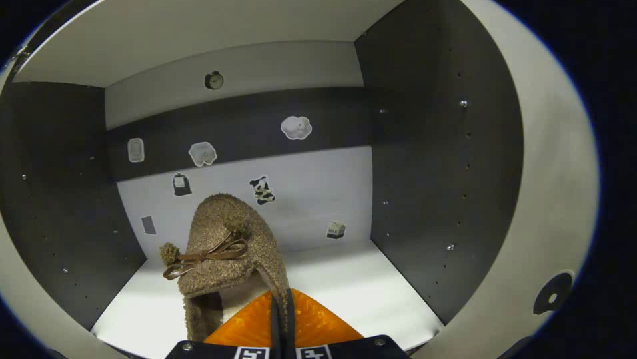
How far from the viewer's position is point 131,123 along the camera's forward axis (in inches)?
10.25

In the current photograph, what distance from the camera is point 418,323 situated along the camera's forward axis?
0.629 ft

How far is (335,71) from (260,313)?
0.39 metres

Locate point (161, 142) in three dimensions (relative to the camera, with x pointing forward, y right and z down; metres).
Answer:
(0.288, -0.267, -0.078)

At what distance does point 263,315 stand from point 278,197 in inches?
11.08

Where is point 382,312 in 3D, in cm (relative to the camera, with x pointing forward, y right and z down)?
(22.8, 9.9, 20.0)

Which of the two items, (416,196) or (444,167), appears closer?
(444,167)

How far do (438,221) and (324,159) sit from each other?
221 mm

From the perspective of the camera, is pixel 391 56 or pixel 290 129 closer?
pixel 391 56

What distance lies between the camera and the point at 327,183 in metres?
0.38

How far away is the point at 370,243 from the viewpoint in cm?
41.2

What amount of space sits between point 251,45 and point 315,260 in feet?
1.50

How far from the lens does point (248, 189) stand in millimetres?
349

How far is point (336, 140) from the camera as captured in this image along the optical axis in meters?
0.36

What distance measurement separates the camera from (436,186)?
0.22 meters

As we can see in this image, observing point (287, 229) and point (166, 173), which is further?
point (287, 229)

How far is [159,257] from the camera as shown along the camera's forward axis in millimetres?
338
